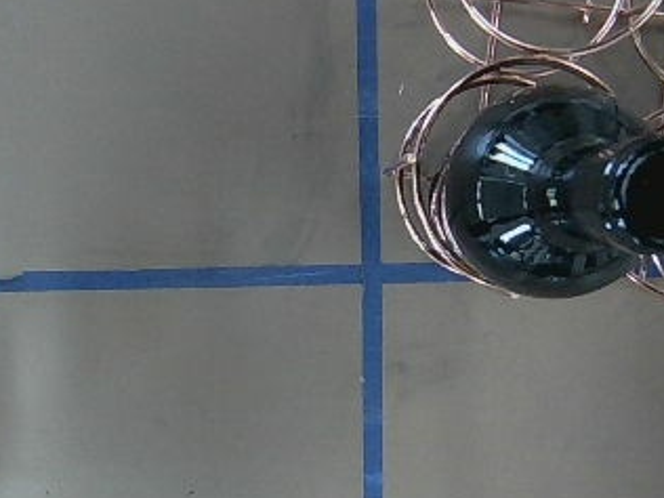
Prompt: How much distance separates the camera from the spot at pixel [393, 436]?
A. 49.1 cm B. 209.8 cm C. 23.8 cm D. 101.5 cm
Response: A

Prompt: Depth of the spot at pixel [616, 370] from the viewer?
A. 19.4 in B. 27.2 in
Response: A

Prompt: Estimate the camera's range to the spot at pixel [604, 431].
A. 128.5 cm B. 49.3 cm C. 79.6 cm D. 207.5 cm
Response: B

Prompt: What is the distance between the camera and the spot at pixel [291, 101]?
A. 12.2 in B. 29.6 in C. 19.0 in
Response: C

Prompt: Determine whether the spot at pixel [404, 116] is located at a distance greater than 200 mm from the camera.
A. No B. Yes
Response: B

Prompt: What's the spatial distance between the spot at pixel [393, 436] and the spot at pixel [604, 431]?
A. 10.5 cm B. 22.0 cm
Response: A

